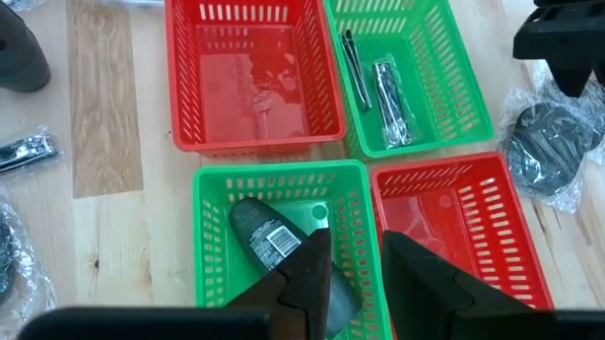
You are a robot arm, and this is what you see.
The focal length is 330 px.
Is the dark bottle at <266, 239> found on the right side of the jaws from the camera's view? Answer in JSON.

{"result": false}

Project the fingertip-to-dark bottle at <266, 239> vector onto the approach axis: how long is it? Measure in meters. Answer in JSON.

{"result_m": 0.102}

